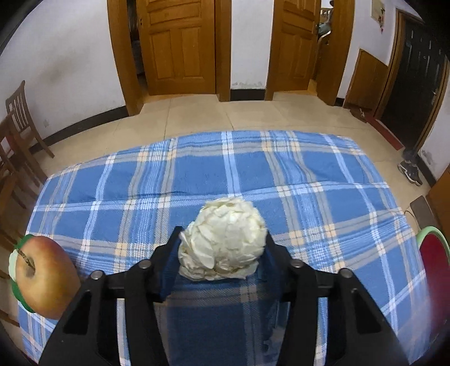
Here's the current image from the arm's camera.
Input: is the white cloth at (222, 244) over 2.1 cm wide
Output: yes
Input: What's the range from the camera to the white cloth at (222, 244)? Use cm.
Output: 9.0
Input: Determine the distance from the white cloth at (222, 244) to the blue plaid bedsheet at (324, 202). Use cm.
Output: 11.7
